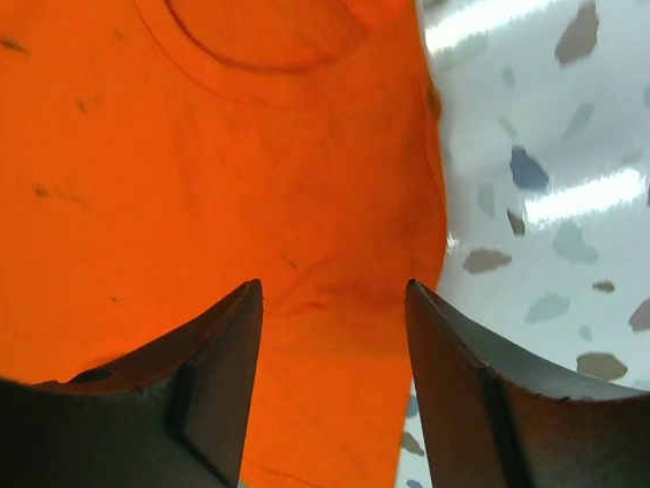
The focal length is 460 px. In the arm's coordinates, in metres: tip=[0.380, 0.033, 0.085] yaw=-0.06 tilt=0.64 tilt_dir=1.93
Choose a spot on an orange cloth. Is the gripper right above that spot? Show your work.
Orange cloth: at (187, 126)
Spot straight below the gripper: (378, 233)
Error right in the picture ≈ -0.095 m
Error up in the picture ≈ 0.048 m
Picture right, in the arm's axes = (cos(yaw), sin(yaw)) = (cos(-0.06), sin(-0.06)) = (0.998, -0.060)
Picture up, in the arm's axes = (-sin(yaw), cos(yaw)) = (0.060, 0.998)
Move = error right × picture right + error up × picture up = -0.095 × (0.998, -0.060) + 0.048 × (0.060, 0.998) = (-0.092, 0.054) m
New position = tip + move = (0.380, 0.033) + (-0.092, 0.054) = (0.288, 0.087) m
Distance to move = √((-0.092)² + 0.054²) = 0.107 m
Lined up (within 0.02 m)? 0.107 ≥ 0.02, so no
